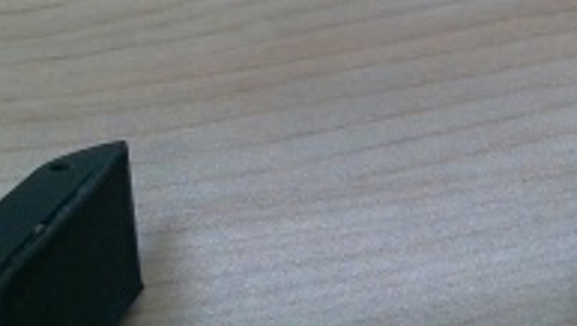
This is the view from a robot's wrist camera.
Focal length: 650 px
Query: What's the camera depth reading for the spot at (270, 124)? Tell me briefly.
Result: Approximately 4.6 inches.
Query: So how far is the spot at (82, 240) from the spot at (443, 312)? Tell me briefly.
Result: They're about 2.2 inches apart.
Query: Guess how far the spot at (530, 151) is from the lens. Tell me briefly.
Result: Close to 4.4 inches.
